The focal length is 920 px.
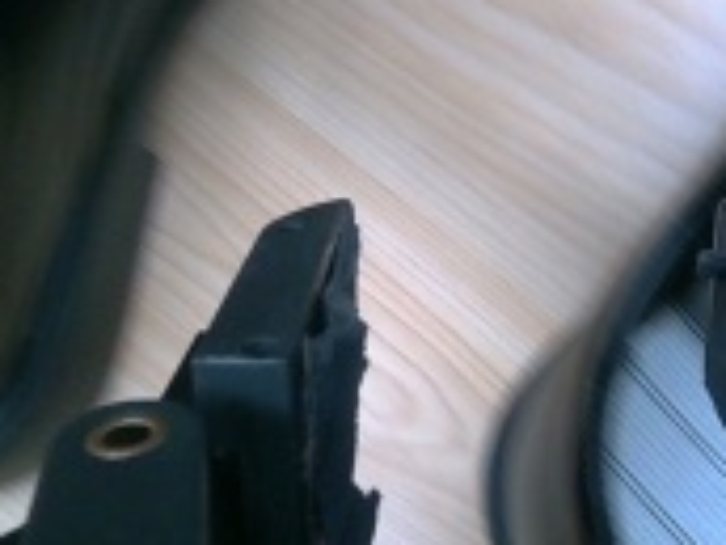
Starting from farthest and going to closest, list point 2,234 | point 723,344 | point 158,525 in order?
point 2,234 → point 723,344 → point 158,525

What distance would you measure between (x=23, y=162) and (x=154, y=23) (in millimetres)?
75

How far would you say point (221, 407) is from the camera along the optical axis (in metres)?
0.073

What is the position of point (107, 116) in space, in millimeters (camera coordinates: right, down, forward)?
(-64, -40, 239)

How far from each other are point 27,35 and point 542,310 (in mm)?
124

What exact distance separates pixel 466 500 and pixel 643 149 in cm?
9.3

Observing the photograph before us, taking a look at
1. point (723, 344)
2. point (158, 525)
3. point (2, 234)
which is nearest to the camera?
point (158, 525)

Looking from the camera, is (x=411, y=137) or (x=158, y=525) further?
(x=411, y=137)

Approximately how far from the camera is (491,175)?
0.221 meters

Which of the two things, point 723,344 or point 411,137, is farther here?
point 411,137

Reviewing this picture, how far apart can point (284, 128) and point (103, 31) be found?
5.8 cm

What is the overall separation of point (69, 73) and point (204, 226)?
64 millimetres

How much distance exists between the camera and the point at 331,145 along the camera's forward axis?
0.229 metres

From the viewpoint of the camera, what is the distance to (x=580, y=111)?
0.218 m

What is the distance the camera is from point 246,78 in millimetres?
235

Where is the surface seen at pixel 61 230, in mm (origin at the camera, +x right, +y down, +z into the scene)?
(-63, -9, 200)

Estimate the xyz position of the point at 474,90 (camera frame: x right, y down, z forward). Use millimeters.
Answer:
(28, -45, 224)

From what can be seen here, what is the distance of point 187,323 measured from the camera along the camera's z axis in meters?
0.232

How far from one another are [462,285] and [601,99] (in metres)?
0.057

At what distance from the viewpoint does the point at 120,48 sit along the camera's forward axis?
0.196m

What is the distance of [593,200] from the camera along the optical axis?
21.6cm

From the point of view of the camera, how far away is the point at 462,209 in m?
0.222
